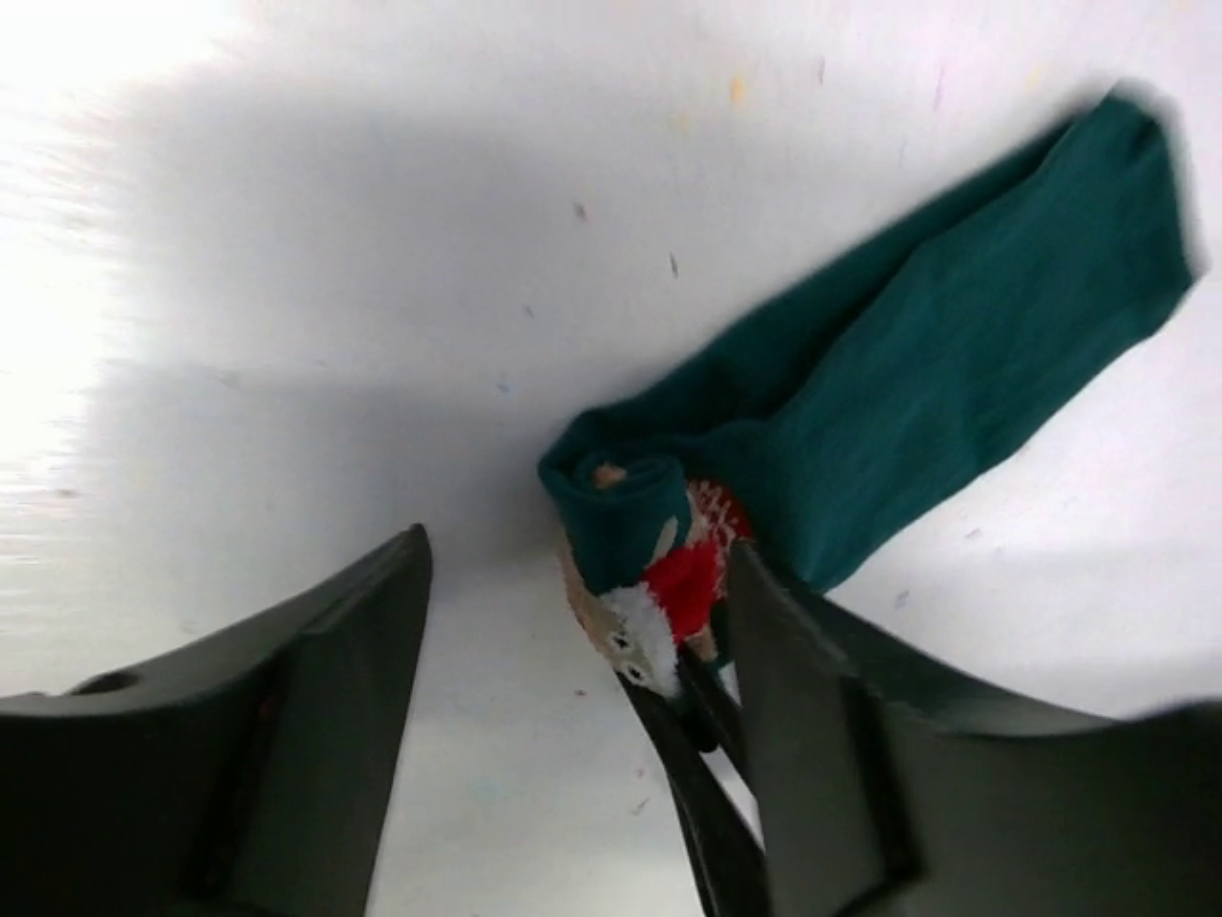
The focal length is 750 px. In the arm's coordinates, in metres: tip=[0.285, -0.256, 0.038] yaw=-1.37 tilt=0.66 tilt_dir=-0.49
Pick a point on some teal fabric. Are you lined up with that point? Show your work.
Teal fabric: at (892, 377)
Going straight down, the gripper lands at: (527, 494)
Error right in the picture ≈ 0.100 m
Error up in the picture ≈ 0.018 m
Picture right, in the arm's axes = (cos(yaw), sin(yaw)) = (cos(-1.37), sin(-1.37)) = (0.199, -0.980)
Picture up, in the arm's axes = (-sin(yaw), cos(yaw)) = (0.980, 0.199)
Move = error right * picture right + error up * picture up = 0.100 * (0.199, -0.980) + 0.018 * (0.980, 0.199) = (0.038, -0.094) m
Goal = tip + move = (0.285, -0.256) + (0.038, -0.094) = (0.323, -0.350) m
Length of the move = sqrt(0.038^2 + (-0.094)^2) = 0.101 m
Lined up (within 0.02 m)? 0.101 >= 0.02, so no
